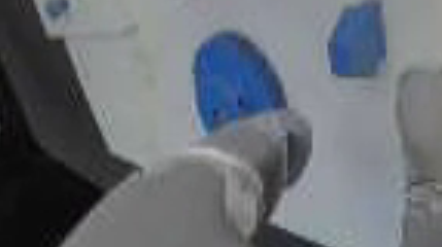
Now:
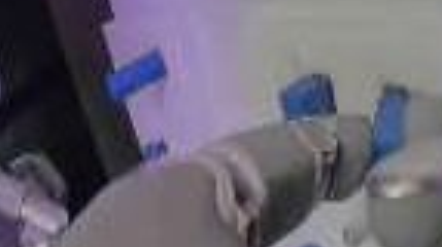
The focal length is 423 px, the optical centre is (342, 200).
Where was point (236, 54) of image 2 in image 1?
out of view
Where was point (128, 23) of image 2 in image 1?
out of view
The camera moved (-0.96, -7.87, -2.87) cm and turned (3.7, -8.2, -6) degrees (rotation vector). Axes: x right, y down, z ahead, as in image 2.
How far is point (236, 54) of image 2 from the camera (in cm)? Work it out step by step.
Match in image 1: out of view, so can't triangulate
Depth by eye ≈ 20.0 cm
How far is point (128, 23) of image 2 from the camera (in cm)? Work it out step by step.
Match in image 1: out of view, so can't triangulate
Depth by eye ≈ 27.0 cm
